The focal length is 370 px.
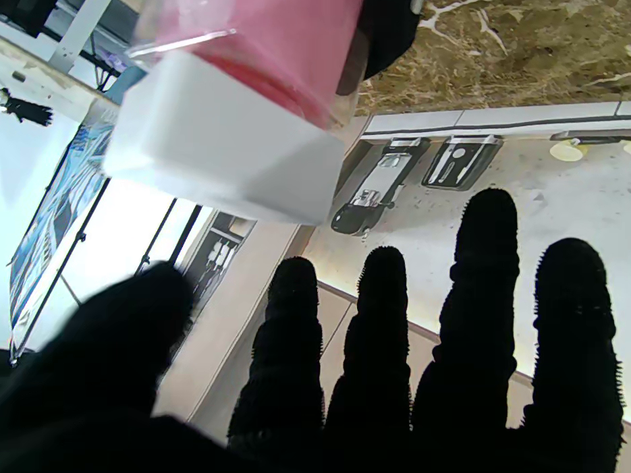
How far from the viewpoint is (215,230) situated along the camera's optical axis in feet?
3.487

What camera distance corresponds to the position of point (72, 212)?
2.085 metres

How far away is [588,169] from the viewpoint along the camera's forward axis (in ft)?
1.344

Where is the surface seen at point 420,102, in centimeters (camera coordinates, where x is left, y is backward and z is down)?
(-17.6, -60.8, -22.3)

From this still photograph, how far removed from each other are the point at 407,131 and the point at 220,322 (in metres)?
0.553

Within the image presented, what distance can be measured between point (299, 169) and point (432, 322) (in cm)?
35.7

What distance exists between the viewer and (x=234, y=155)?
0.401 ft

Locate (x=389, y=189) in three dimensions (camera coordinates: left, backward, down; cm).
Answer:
(-13.1, -63.7, -8.1)

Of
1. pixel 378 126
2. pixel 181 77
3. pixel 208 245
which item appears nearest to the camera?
pixel 181 77

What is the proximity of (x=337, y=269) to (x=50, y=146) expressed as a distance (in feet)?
10.337

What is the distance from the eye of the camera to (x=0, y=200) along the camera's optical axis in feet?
9.777

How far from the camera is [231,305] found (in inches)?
32.43

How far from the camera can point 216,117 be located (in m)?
0.119

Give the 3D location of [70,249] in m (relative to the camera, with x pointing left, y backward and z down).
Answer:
(1.220, -1.955, 0.066)

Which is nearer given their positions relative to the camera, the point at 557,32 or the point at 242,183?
the point at 242,183

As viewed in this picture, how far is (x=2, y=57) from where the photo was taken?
189.3 centimetres

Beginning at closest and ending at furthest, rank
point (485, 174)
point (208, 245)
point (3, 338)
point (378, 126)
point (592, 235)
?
point (592, 235) → point (485, 174) → point (378, 126) → point (208, 245) → point (3, 338)

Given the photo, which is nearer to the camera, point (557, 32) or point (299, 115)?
point (299, 115)

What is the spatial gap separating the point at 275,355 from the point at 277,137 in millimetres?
72

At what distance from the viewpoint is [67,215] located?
2134 mm

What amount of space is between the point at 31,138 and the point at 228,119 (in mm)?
3455

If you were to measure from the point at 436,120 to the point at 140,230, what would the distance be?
190.4cm

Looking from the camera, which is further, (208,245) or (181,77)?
(208,245)
